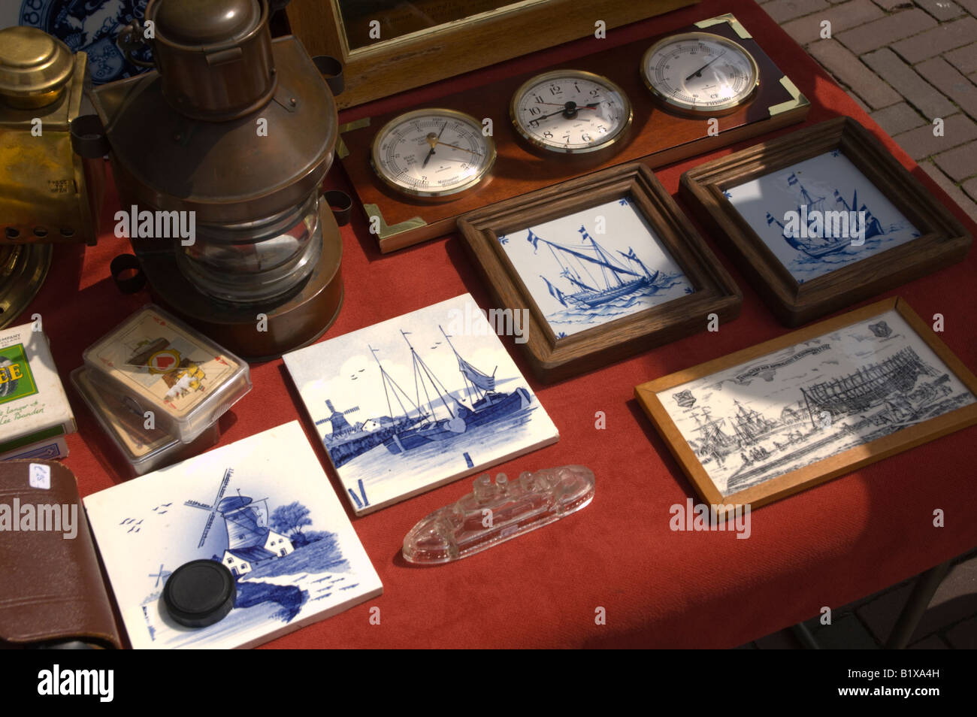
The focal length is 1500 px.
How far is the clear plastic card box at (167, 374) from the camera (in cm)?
106.2
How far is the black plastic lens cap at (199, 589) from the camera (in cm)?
99.5
